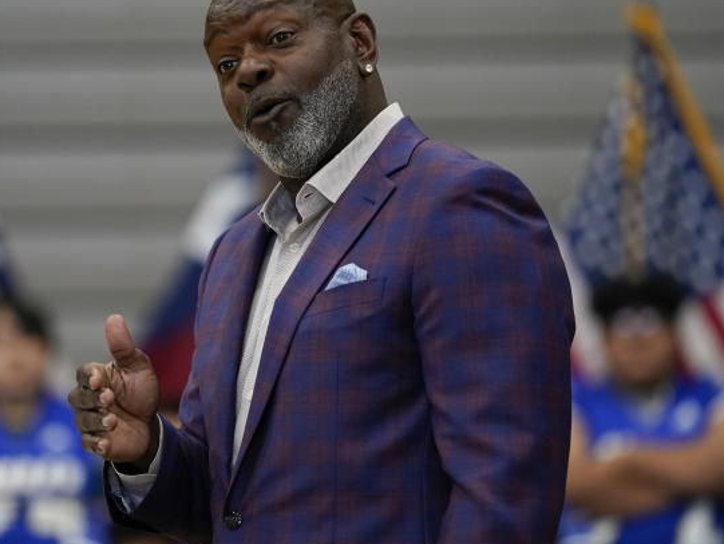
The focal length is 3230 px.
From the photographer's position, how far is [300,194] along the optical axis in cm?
442

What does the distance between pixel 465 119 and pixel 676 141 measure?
347 cm

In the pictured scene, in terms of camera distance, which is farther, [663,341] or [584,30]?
[584,30]

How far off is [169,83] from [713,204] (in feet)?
14.2

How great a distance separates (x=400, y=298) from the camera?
401 centimetres

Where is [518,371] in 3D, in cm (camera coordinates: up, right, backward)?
(-12, 19, -385)

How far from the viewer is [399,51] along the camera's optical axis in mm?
16596

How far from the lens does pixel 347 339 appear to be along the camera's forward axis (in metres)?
4.02

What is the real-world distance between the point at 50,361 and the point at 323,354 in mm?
7654

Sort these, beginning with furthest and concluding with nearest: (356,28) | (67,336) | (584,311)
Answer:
(67,336), (584,311), (356,28)

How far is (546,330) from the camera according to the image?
3.92m

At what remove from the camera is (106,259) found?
16.5 m

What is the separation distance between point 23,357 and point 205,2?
5.85m

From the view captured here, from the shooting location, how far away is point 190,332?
12.6 metres

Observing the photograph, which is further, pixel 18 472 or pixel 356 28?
pixel 18 472

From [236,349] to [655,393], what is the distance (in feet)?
21.6

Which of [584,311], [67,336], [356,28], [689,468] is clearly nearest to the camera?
[356,28]

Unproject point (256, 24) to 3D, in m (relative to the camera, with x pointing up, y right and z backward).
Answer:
(0.33, -0.14, -4.28)

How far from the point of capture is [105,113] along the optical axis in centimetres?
1666

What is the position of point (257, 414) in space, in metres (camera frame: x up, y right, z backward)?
(-0.18, -0.13, -4.11)

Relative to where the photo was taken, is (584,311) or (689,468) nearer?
(689,468)

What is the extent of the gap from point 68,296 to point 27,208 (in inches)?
20.2

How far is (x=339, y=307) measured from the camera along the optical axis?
13.3 ft
